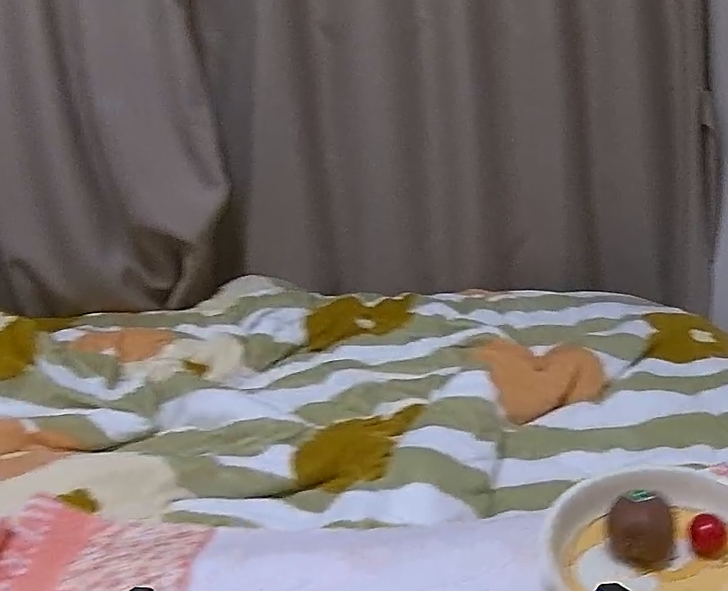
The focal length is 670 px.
Of the spot at [244, 559] and the spot at [195, 185], the one farther from the camera is the spot at [195, 185].
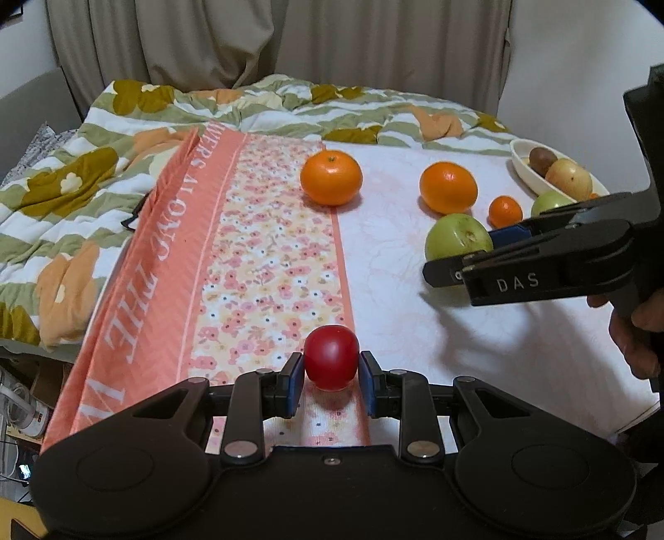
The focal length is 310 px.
Of the spot at [193, 315] and the spot at [301, 440], the one farther from the camera is the spot at [193, 315].
